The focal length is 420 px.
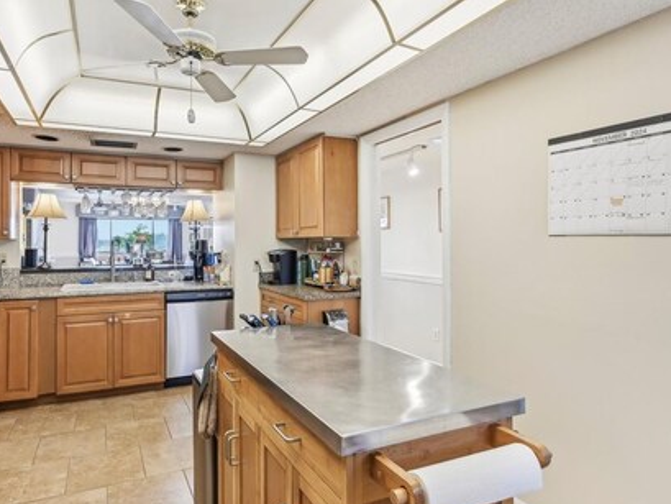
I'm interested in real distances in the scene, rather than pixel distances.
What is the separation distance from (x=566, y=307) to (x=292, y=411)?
5.20 feet

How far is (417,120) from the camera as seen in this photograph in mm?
3071

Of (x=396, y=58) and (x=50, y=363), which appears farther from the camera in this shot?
(x=50, y=363)

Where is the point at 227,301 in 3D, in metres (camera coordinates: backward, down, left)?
(-4.10, 0.49, 1.11)

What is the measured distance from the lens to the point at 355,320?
370 centimetres

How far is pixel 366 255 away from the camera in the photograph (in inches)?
146

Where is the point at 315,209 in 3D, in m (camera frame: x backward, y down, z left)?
(-3.66, -0.38, 0.20)

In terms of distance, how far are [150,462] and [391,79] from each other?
109 inches

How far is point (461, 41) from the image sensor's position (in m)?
1.99

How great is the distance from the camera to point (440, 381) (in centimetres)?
137

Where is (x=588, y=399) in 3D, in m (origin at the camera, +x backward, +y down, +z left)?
(-2.10, 0.67, -1.13)

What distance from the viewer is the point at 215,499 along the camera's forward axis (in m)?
1.90

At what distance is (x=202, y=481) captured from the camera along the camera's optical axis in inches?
77.4

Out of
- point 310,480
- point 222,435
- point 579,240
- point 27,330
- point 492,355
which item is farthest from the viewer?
point 27,330

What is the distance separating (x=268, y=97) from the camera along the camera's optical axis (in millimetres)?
3198

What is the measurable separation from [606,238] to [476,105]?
1055 mm

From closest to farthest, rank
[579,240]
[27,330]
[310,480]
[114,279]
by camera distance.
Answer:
[310,480] → [579,240] → [27,330] → [114,279]

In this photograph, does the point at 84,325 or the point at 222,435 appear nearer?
the point at 222,435

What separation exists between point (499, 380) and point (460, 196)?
3.59ft

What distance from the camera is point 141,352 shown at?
3.69 m

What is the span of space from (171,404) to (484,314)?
2.63 m

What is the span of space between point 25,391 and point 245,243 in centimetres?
228
